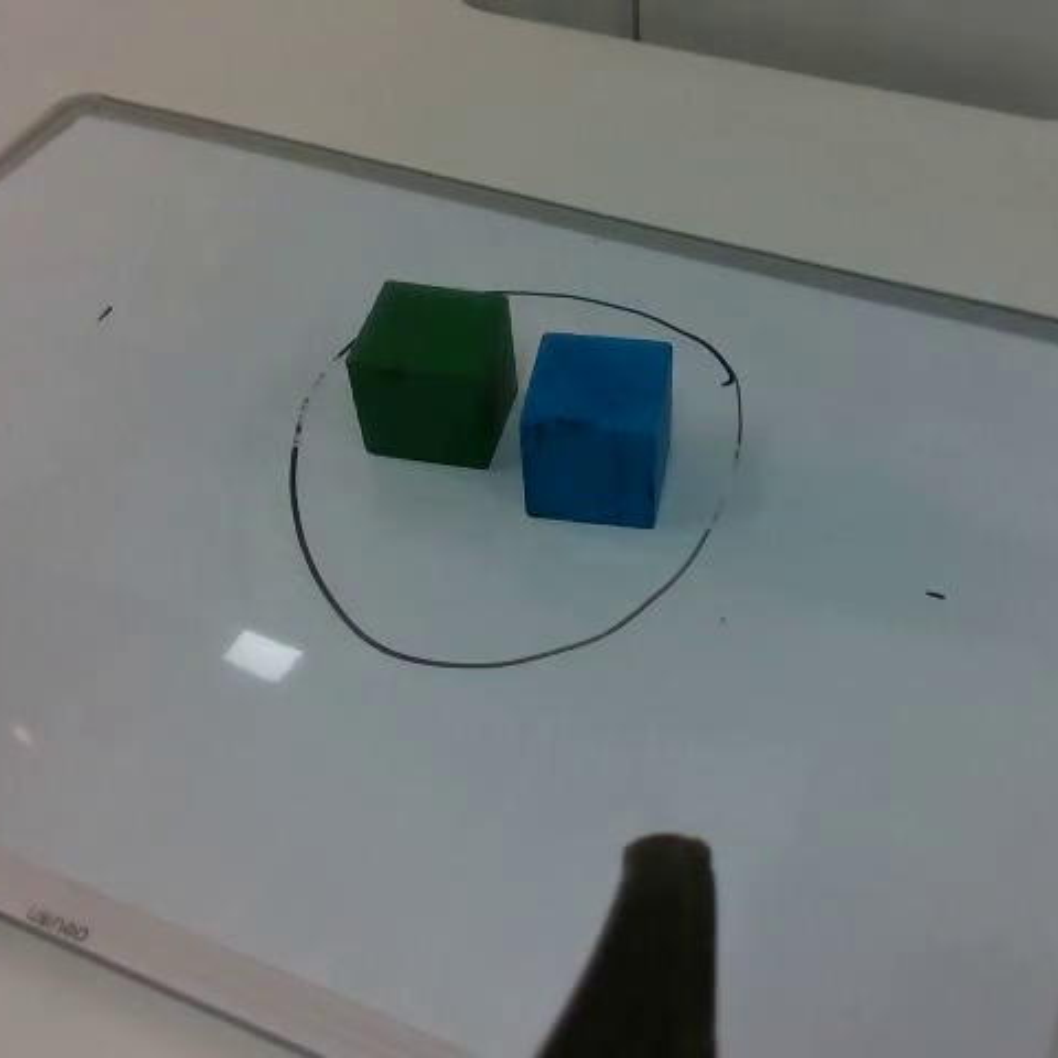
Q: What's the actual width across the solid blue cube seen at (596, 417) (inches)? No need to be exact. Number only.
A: 2
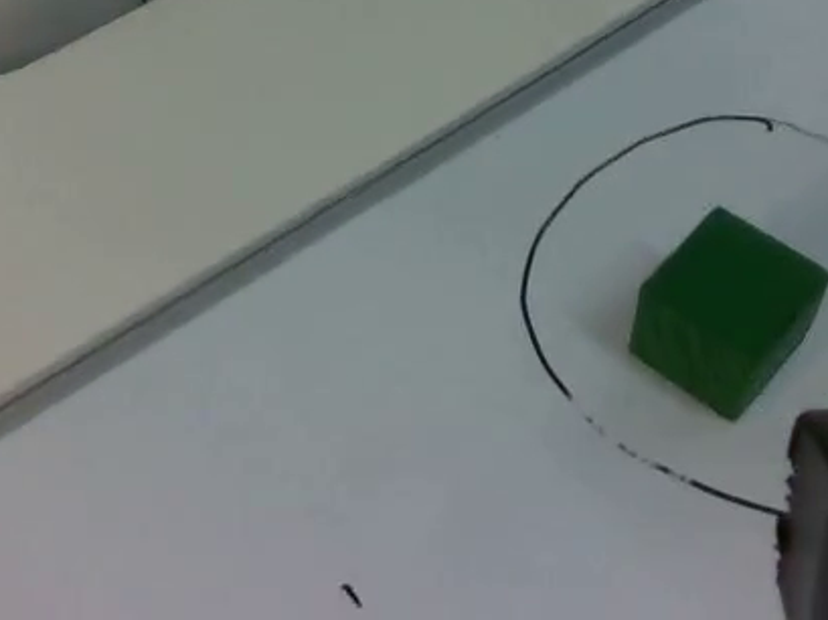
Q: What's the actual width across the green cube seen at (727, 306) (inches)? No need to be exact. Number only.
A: 2
